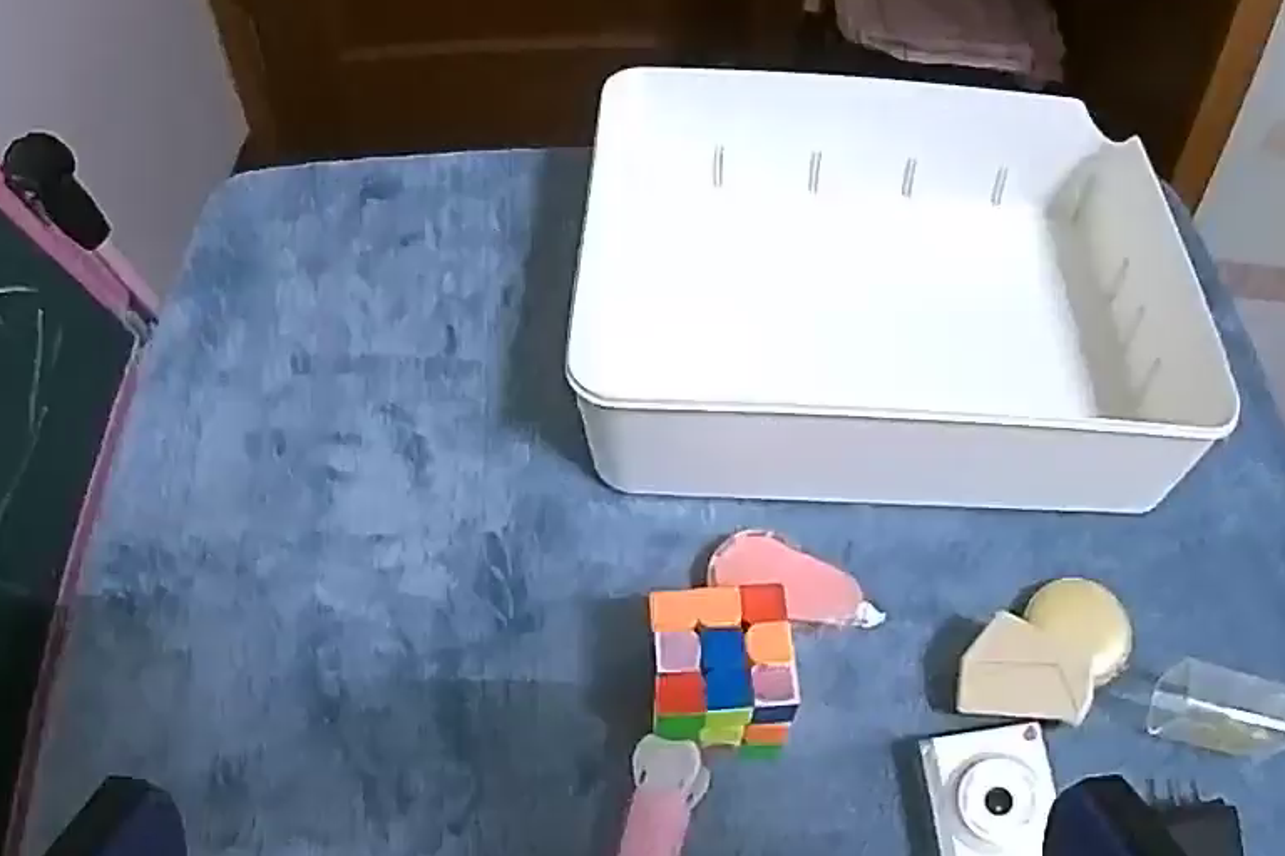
will need to grip the puzzle cube at (726, 646), how wide is it
Report lengths in inches. Number only. 2.1
Work out which of the puzzle cube at (726, 646) and the blue cloth is closer to the camera. puzzle cube
